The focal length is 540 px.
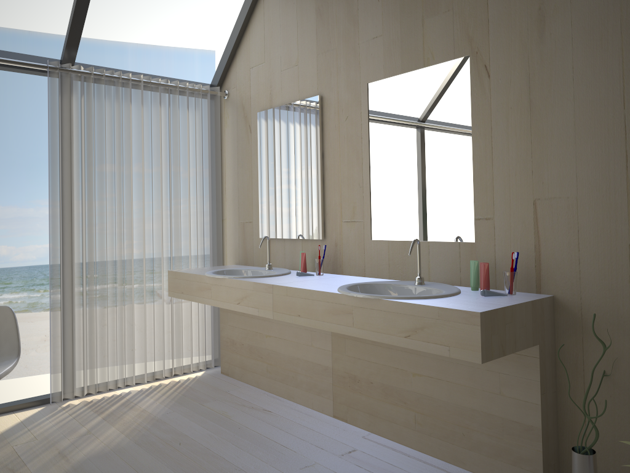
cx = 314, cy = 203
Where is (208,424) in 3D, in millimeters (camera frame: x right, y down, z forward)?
(-578, 1199, 2967)

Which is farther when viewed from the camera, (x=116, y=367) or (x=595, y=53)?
(x=116, y=367)

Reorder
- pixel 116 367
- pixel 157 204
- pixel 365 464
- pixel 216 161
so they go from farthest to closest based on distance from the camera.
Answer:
pixel 216 161, pixel 157 204, pixel 116 367, pixel 365 464

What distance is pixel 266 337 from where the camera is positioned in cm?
350

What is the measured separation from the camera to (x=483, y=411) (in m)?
2.30

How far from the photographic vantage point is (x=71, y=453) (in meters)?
2.62

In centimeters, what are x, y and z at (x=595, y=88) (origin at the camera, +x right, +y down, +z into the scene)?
(108, -44, 209)

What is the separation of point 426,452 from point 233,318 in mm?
1713

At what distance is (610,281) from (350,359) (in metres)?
1.37

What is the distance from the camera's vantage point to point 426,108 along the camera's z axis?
107 inches

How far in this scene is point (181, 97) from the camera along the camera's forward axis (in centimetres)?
392

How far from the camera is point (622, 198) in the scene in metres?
2.02

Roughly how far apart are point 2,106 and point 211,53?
5.06 meters

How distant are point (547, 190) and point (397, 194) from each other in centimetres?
81

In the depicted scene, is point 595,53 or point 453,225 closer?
point 595,53

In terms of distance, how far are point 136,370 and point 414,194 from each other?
2240 mm

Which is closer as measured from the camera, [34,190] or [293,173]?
[293,173]

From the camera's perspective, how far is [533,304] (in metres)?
2.10

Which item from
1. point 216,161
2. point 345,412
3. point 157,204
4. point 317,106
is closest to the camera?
point 345,412

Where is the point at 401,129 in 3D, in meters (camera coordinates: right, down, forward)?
(0.45, -0.39, 2.83)

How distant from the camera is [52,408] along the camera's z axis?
327cm

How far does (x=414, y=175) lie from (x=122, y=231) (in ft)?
6.44

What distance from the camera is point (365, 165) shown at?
9.91 feet
